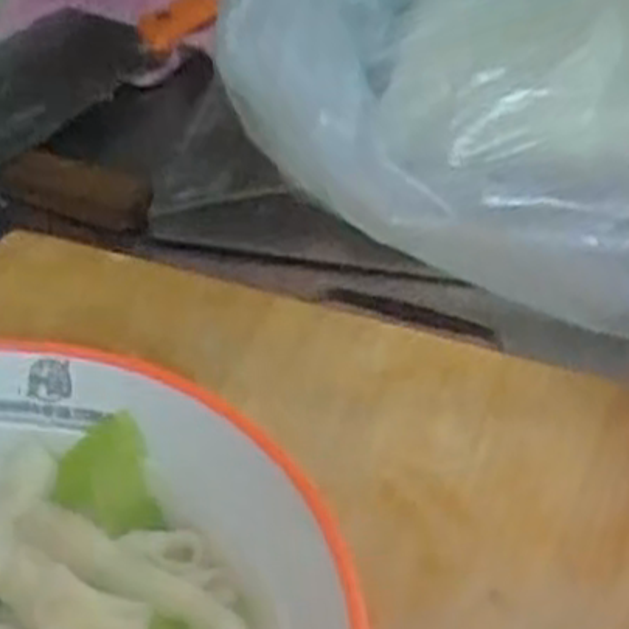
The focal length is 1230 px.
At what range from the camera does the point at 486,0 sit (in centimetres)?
53.6

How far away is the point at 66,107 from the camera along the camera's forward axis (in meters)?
0.60

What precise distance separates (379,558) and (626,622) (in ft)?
0.27

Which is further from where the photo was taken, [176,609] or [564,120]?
[564,120]

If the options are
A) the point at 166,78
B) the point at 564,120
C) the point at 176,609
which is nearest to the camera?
the point at 176,609

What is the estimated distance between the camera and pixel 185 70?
0.65 meters

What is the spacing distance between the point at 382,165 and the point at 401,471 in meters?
0.11

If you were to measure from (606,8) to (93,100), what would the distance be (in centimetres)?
25.9

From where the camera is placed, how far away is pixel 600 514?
426 millimetres

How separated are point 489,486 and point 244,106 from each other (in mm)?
186

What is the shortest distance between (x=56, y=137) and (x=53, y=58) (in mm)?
56

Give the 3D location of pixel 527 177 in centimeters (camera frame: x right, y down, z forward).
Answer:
(7.5, -4.8, 44.7)

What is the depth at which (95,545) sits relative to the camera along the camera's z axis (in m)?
0.34

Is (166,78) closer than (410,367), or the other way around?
(410,367)

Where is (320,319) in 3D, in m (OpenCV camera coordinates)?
(0.002, 0.002, 0.491)

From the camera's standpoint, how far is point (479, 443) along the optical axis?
445 mm

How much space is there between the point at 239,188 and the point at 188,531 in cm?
21.8

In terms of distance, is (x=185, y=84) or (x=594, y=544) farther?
(x=185, y=84)

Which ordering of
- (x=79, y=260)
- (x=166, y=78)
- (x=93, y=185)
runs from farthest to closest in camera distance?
1. (x=166, y=78)
2. (x=93, y=185)
3. (x=79, y=260)

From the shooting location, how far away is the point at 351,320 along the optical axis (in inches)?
19.21

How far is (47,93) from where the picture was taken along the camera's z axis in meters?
0.60

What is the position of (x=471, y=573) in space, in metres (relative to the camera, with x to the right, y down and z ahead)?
(0.052, 0.087, 0.413)

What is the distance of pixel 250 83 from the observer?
0.49 meters
